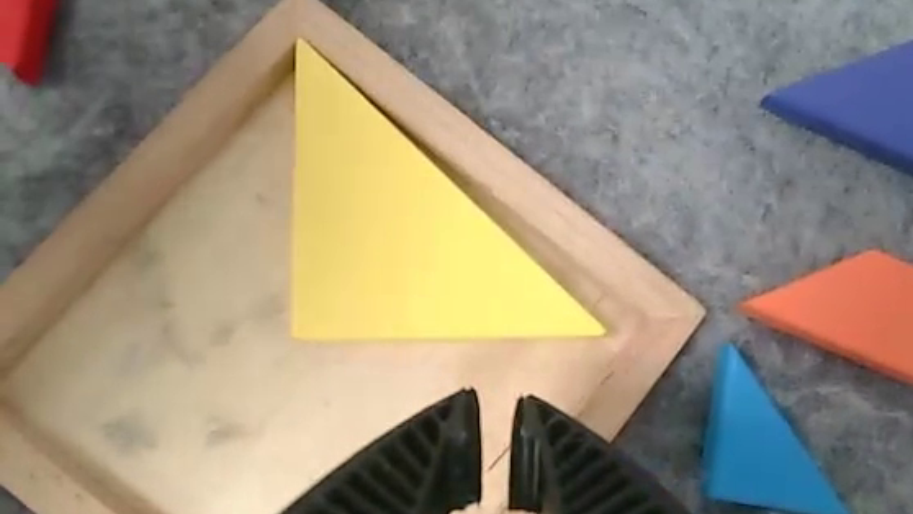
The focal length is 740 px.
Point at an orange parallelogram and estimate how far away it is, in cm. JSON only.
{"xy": [900, 316], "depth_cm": 17.2}
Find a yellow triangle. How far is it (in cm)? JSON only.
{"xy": [401, 233], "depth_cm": 16.3}
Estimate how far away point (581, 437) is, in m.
0.118
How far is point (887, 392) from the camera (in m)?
0.177
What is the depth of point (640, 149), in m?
0.182
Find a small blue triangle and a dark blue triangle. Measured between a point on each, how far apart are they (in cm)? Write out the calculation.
Small blue triangle: at (761, 436), depth ~ 16.5 cm
Dark blue triangle: at (900, 120), depth ~ 18.1 cm
Gap across the image ~ 8.4 cm
Depth gap = 18.1 - 16.5 = 1.6 cm
Straight-line distance = sqrt(gap across the image**2 + depth gap**2) = sqrt(8.4**2 + 1.6**2) = 8.6 cm
